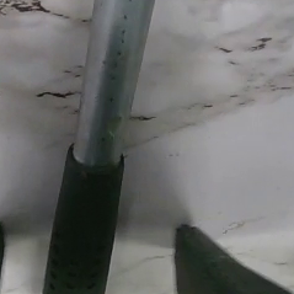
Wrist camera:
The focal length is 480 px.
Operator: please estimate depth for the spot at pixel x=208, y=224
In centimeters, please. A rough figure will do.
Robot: 15 centimetres.
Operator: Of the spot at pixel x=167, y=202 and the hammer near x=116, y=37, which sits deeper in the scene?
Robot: The spot at pixel x=167, y=202.
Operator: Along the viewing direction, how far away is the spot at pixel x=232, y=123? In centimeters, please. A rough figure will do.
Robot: 13 centimetres.
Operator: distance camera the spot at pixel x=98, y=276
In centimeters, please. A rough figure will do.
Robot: 14 centimetres.
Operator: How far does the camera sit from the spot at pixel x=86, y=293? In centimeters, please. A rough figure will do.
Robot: 14 centimetres.
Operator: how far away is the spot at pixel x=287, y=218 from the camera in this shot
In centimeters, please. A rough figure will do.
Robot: 15 centimetres.
